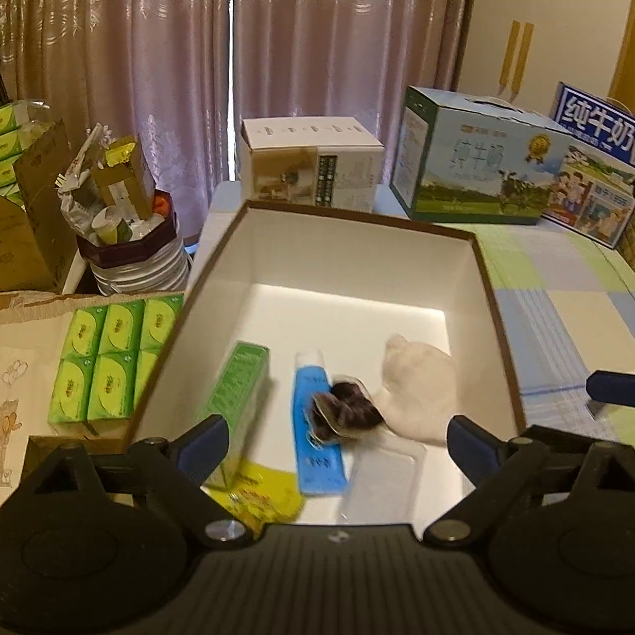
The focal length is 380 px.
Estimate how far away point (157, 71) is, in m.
1.033
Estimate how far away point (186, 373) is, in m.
0.270
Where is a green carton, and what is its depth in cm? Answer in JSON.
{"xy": [123, 319], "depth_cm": 60.8}
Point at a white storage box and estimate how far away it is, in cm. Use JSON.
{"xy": [292, 279], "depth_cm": 43.3}
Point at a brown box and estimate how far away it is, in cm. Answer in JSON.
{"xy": [15, 250], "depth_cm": 67.2}
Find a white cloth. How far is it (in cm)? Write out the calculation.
Location: (415, 400)
Edges: (407, 438), (429, 345)
Size in the image = √((429 - 407)² + (438 - 345)²) = 96 px
True size ≈ 8.2 cm
Distance = focal length × true size / size in the image = 380 × 8.2 / 96 = 32.5 cm
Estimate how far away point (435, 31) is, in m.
1.005
